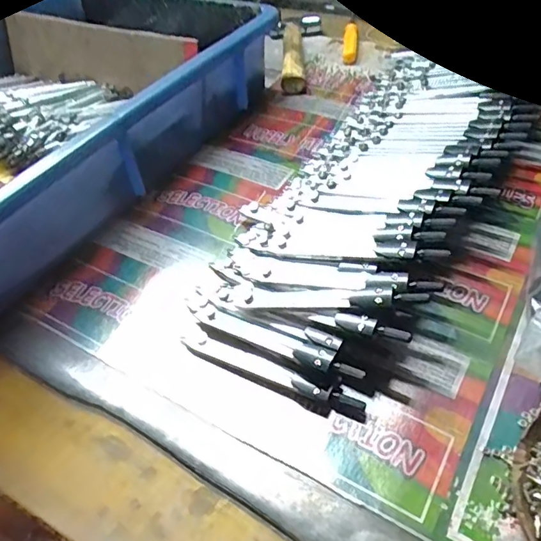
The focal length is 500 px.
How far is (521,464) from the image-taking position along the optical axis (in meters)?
0.225

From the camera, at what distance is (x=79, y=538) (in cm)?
23.4

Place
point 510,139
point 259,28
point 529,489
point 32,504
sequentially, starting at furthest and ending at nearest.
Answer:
point 259,28 → point 510,139 → point 32,504 → point 529,489

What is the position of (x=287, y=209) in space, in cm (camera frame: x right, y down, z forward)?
(1.2, -4.4, 35.7)

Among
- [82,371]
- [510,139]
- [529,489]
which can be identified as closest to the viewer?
[529,489]

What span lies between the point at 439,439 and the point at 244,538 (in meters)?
0.106

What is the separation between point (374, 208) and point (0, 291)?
24.5cm

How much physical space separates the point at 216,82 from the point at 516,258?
0.275 m

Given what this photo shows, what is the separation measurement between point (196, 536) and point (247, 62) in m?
0.376

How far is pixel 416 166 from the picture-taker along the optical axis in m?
0.343

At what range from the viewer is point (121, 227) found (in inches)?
14.83

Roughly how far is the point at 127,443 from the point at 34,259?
14.3 cm

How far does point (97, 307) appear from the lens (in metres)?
0.332

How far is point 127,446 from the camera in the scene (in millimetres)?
264

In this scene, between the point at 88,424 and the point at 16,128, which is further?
the point at 16,128

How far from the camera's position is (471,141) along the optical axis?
34.8cm

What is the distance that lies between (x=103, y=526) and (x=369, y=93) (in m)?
0.417

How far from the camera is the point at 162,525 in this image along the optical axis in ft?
0.769

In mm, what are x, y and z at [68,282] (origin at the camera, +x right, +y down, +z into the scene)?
(-140, 8, 346)

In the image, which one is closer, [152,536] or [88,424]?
[152,536]

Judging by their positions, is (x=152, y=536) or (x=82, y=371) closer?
(x=152, y=536)

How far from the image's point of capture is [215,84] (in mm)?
425

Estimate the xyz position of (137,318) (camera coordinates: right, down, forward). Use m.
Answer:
(-0.084, 0.030, 0.315)
